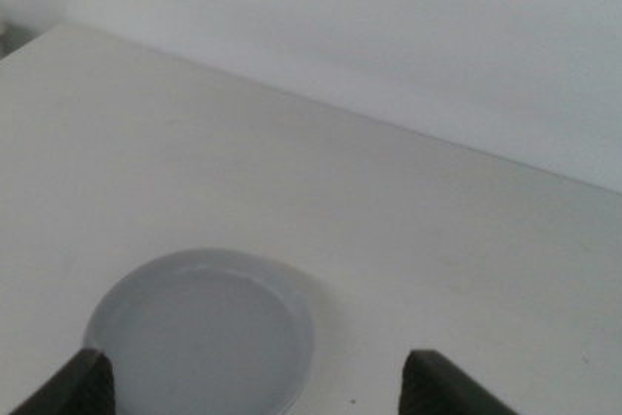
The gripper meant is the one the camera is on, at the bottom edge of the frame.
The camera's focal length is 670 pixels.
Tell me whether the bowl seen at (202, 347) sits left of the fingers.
yes
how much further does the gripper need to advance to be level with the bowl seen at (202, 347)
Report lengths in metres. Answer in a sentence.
The forward distance from the fingertips along the tool axis to the bowl seen at (202, 347) is 0.372 m.
